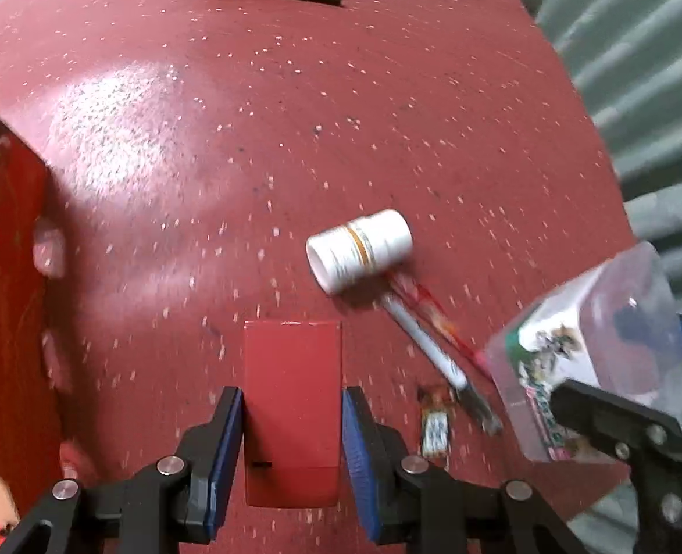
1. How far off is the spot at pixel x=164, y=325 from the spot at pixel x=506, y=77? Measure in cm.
38.3 cm
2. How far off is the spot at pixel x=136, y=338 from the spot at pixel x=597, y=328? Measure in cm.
23.5 cm
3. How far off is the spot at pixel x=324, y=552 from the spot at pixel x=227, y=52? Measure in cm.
38.2 cm
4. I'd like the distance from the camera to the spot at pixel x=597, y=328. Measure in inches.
4.0 in
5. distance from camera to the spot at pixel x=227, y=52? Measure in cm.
23.6 cm
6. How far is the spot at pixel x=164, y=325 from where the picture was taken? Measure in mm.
196 mm
